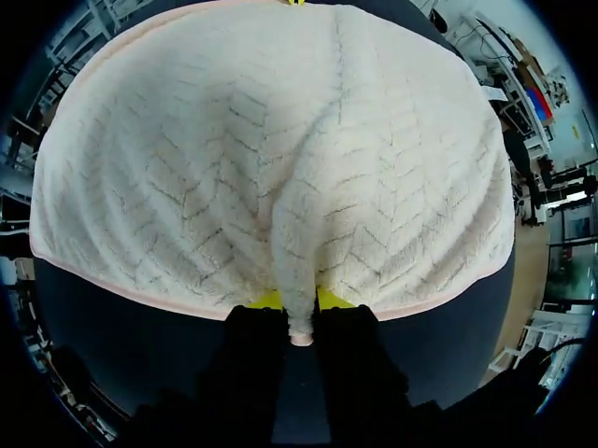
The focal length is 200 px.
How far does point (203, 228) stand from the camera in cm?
10.6

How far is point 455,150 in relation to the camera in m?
0.121

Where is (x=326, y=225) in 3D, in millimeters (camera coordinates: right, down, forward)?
(13, 2, 108)

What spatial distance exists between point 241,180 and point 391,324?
133 millimetres

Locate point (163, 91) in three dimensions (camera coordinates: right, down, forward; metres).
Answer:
(-0.121, -0.114, 0.109)

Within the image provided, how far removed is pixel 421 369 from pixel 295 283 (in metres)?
0.139

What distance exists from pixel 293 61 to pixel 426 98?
0.120 meters

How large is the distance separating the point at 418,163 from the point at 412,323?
113 millimetres

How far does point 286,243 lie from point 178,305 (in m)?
0.082

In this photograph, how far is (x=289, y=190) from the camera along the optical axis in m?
0.110

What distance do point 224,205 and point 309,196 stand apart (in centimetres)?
5.0

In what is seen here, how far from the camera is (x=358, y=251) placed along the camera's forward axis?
108 mm

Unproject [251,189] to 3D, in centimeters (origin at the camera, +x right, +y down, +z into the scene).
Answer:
(-3.0, -1.9, 11.0)

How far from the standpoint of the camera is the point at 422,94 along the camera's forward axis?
0.412 ft

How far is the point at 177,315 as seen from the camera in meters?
0.098

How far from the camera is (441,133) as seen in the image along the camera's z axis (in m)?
0.122

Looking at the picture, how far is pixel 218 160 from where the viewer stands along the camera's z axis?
110mm

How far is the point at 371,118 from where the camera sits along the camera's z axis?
116 mm
